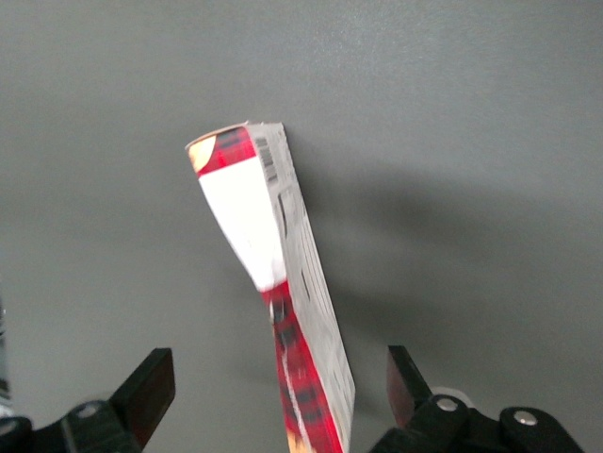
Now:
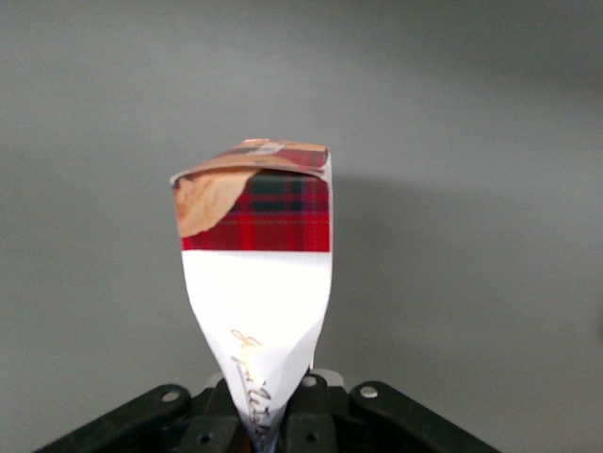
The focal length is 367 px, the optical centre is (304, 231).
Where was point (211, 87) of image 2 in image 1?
[398, 18]
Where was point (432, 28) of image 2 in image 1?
out of view
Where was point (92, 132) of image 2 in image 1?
[206, 83]
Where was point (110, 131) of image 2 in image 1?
[230, 83]
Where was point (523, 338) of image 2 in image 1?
out of view
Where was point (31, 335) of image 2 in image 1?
[97, 341]
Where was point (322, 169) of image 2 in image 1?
moved
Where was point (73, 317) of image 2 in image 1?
[147, 331]
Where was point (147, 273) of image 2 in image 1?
[248, 293]
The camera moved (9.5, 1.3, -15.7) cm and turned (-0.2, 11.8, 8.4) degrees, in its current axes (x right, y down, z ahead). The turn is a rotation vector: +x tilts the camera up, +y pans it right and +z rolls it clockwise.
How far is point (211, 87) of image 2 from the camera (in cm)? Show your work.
In image 1: (398, 18)
Lens distortion: small
Corrected for the turn = (398, 18) rotated by (0.2, -11.8, -8.4) degrees = (290, 15)
Shift in x = 290 - 211 = 79 px
Pixels from centre = 290 - 304 = -14 px
Depth = (focal length · move right - pixels from centre · move ahead) / shift = (367 · 9.5 - (-14) · (-15.7)) / 79 = (3486.5 - 219.8) / 79 = 3266.7 / 79 = 41.4 cm
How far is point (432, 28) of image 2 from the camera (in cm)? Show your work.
In image 1: out of view, so can't triangulate
Depth ≈ 38.8 cm
